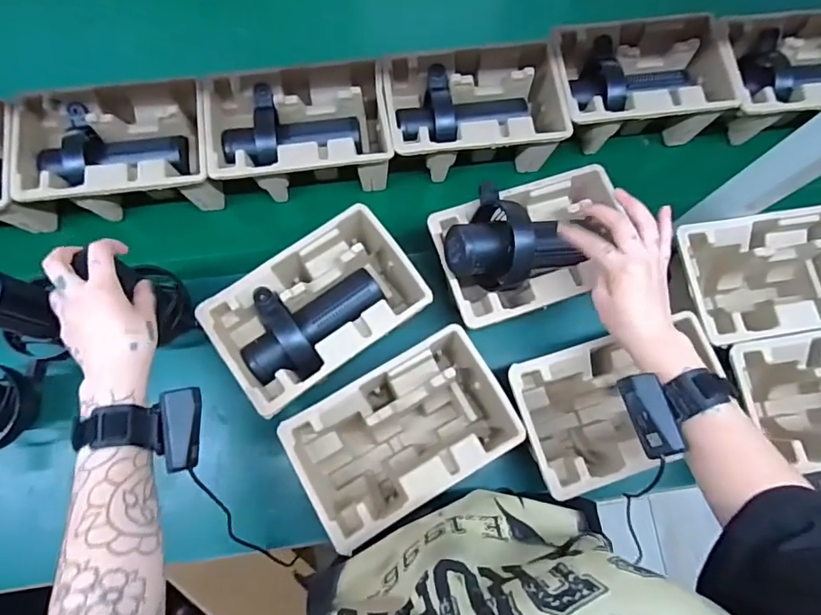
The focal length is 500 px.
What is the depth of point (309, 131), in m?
0.61
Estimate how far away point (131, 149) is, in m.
0.59
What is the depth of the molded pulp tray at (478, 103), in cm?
66.5
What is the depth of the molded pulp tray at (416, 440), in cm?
56.5
